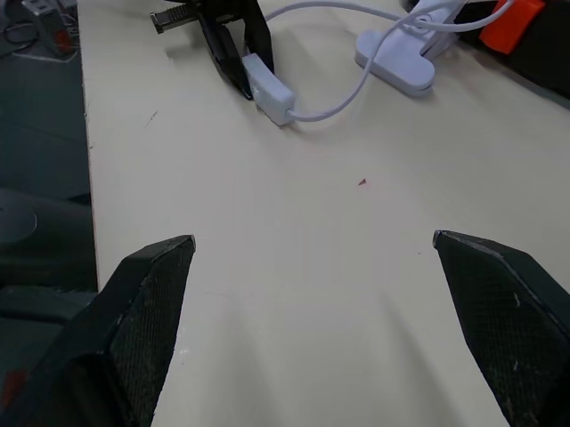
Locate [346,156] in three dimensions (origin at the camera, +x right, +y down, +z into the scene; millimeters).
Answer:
(46, -40, 245)

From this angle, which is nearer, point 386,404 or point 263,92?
point 386,404

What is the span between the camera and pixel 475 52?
1.072 ft

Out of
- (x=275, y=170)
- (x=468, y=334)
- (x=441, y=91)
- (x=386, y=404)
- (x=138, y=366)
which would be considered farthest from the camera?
(x=441, y=91)

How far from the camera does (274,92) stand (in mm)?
249

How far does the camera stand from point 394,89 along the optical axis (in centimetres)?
29.0

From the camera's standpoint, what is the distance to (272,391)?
16.2 centimetres

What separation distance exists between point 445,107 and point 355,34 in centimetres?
11.4

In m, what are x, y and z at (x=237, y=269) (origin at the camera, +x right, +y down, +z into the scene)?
(-0.024, 0.031, 0.196)

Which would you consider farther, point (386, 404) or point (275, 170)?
point (275, 170)

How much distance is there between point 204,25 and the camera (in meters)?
0.272

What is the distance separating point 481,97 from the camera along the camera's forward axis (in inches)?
11.51

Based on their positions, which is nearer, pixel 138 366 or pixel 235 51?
pixel 138 366

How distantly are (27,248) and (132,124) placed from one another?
0.186m

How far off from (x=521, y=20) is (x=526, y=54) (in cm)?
2.9

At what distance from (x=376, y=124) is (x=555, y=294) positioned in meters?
0.217

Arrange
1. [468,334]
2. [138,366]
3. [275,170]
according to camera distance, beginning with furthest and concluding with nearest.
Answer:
[275,170]
[468,334]
[138,366]

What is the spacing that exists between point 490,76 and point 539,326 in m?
0.317

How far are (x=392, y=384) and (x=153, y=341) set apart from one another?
13.4 cm

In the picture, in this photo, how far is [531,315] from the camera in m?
0.064

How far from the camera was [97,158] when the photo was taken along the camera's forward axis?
23.8 centimetres

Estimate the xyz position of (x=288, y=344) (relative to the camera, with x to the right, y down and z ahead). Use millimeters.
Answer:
(4, 65, 174)

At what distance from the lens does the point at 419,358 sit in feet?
0.564
